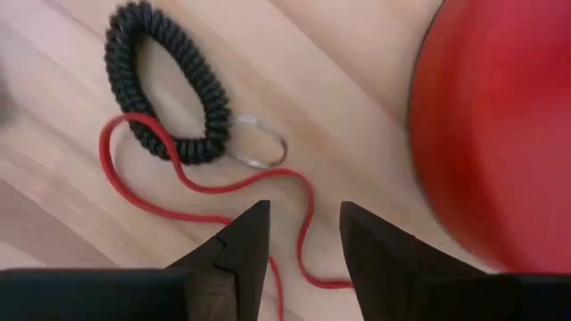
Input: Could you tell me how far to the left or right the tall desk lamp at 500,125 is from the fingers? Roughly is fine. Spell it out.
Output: right: fifty-seven millimetres
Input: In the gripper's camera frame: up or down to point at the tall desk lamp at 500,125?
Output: up
